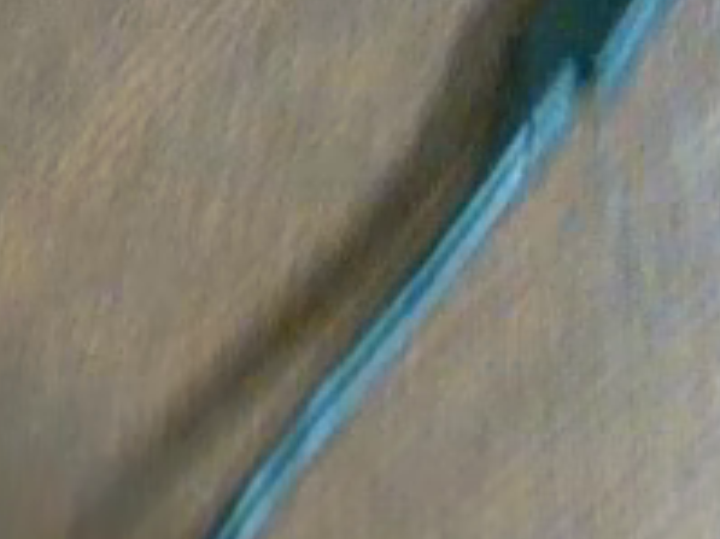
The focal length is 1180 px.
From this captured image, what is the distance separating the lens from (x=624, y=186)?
128mm

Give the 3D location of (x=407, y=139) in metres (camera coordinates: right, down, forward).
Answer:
(0.004, -0.013, 0.128)

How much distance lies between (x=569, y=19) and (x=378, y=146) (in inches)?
0.84

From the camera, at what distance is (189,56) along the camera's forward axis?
0.129 metres

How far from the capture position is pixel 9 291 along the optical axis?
13.0 cm

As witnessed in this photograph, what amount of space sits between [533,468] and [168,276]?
0.043m

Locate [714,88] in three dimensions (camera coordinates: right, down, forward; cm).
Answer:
(3.3, -1.7, 12.7)

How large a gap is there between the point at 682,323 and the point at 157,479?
56 mm

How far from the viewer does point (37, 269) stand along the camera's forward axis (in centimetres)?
13.0

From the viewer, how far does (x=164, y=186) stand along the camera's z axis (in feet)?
0.423

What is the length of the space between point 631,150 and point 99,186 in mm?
54

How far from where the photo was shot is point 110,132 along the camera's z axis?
0.129m

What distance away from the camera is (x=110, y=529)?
0.425 feet

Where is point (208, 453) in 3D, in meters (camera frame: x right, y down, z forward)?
(-0.017, 0.020, 0.129)

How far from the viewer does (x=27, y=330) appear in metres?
0.130

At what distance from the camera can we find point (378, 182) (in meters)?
0.128
